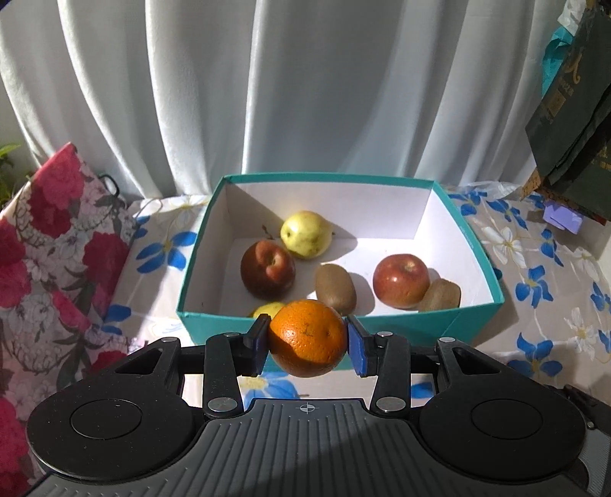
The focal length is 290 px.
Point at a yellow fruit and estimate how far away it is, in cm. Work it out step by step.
Position in the image: (306, 232)
Edge pixels: (287, 218), (326, 250)
Apparent span = √((326 - 287)² + (250 - 218)²) = 50 px
Actual span ≈ 6.4 cm
Distance = focal length × actual span / apparent span = 290 × 6.4 / 50 = 37.1 cm
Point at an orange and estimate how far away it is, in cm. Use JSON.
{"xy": [308, 335], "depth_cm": 11.9}
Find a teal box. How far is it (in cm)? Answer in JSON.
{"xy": [380, 216], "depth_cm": 39.5}
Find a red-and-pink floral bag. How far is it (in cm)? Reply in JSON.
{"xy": [67, 233], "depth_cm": 27.7}
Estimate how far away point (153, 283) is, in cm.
35.4
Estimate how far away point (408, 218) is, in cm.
39.7
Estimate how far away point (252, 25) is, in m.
0.30
